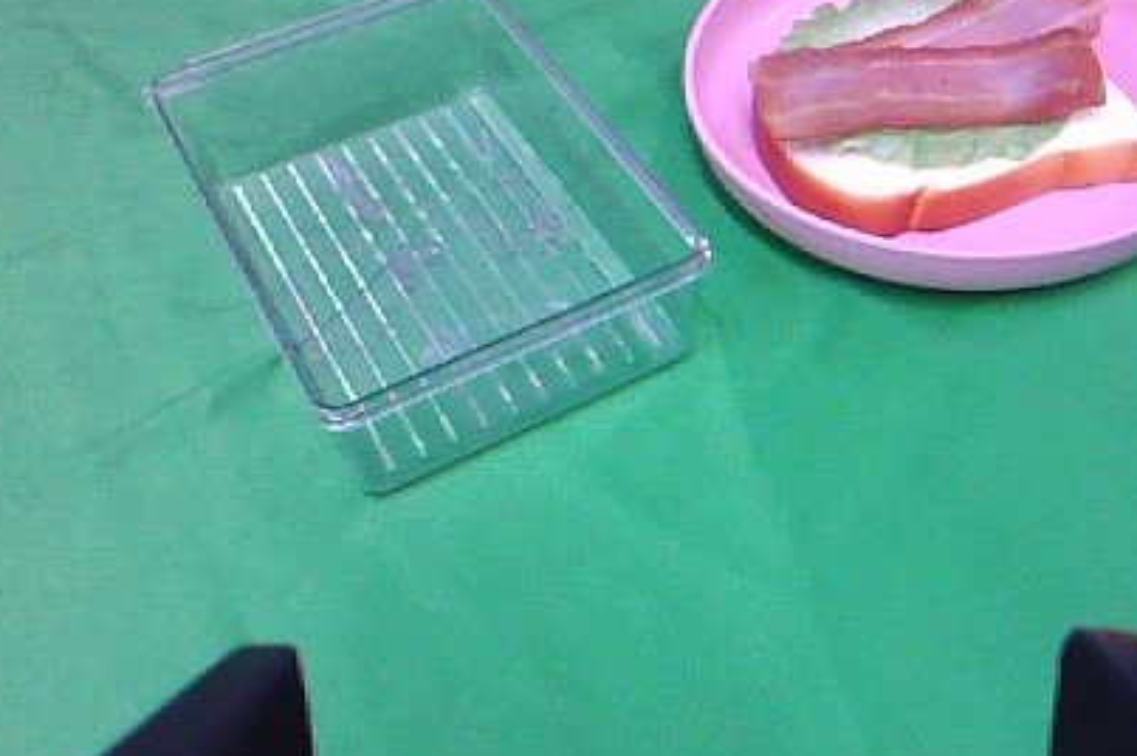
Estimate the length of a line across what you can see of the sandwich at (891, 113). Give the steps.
Real size ≈ 12.9 cm
Endpoints: (760, 146), (1099, 61)
Apparent size = √((1099 − 760)² + (146 − 61)²) = 349 px
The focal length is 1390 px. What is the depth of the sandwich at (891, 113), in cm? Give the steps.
Distance = focal length × real size / apparent size = 1390 × 12.9 / 349 = 51.4 cm
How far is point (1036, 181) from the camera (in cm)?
50.7
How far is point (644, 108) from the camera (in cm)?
56.4
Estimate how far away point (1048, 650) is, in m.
0.398
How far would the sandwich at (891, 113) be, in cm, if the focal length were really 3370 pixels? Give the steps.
Distance = focal length × real size / apparent size = 3370 × 12.9 / 349 = 124.6 cm
